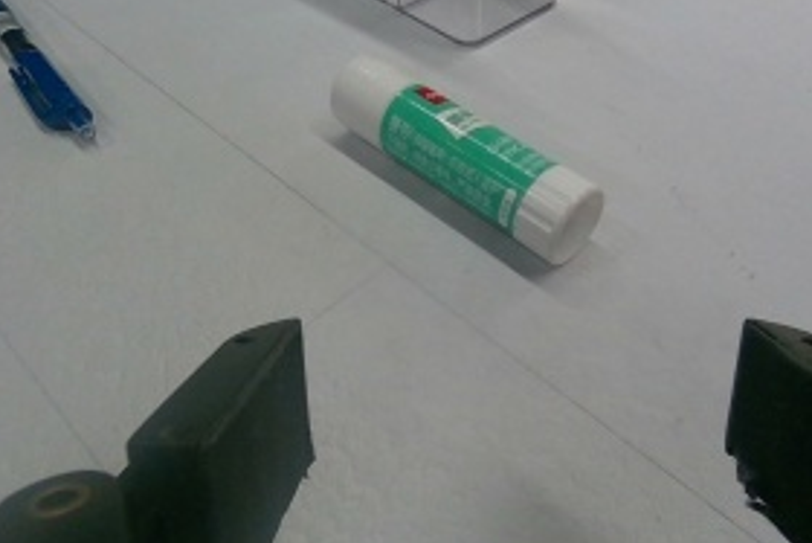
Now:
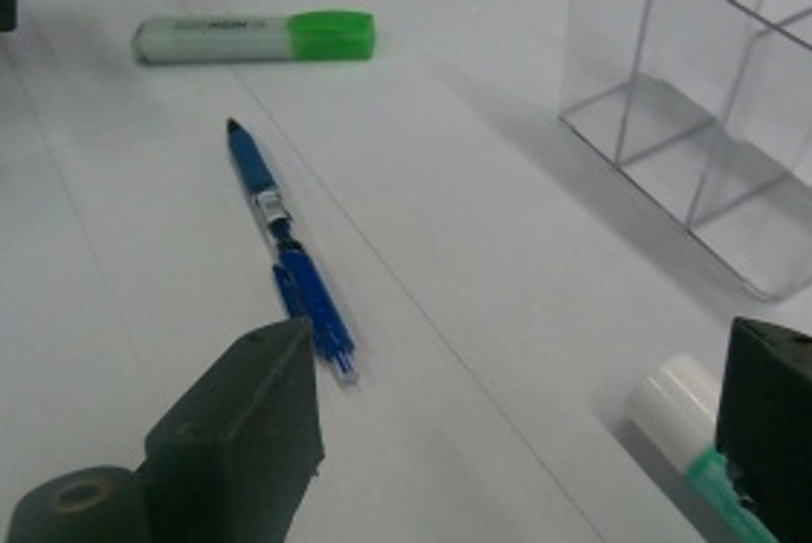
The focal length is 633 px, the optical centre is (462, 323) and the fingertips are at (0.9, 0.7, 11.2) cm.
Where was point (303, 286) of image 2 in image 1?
[39, 78]
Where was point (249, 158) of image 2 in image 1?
out of view
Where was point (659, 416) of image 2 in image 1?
[354, 101]
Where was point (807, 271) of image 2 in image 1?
[498, 24]
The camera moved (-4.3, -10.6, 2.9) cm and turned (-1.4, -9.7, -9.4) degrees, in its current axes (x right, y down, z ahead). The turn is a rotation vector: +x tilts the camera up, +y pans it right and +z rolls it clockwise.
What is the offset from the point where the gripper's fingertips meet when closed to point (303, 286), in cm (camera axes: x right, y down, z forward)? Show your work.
Match in image 1: (39, 78)
Lens distortion: small
Without the rotation = (39, 78) rotated by (1.4, 9.7, 9.4) degrees = (217, 29)
Shift in y = 29 − 286 = -257 px
Pixels from centre = 29 − 323 = -294 px
Depth = (focal length × move down − pixels from centre × move ahead) ÷ shift = (633 × (-10.6) − (-294) × 2.9) ÷ (-257) = (-6709.8 − (-852.6)) ÷ (-257) = -5857.2 ÷ (-257) = 22.8 cm
Right of the camera = (x − centre x) × depth ÷ focal length = (303 − 462) × 22.8 ÷ 633 = -5.7 cm
Down from the camera = (y − centre y) × depth ÷ focal length = (286 − 323) × 22.8 ÷ 633 = -1.3 cm
From the fingertips = (right, down, depth) − fingertips = (-5.7, -1.3, 22.8) − (0.9, 0.7, 11.2) = (-6.6, -2.0, 11.6) cm
Is that point where the fingertips would close? no
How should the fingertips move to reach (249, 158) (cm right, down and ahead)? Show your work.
Match in image 1: out of view, so can't triangulate
Depth ≈ 26.0 cm
Right of the camera = (x − centre x) × depth ÷ focal length = (249 − 462) × 26.0 ÷ 633 = -8.7 cm
Down from the camera = (y − centre y) × depth ÷ focal length = (158 − 323) × 26.0 ÷ 633 = -6.8 cm
From the fingertips = (right, down, depth) − fingertips = (-8.7, -6.8, 26.0) − (0.9, 0.7, 11.2) = (-9.6, -7.5, 14.8) cm
Is that point where the fingertips would close? no
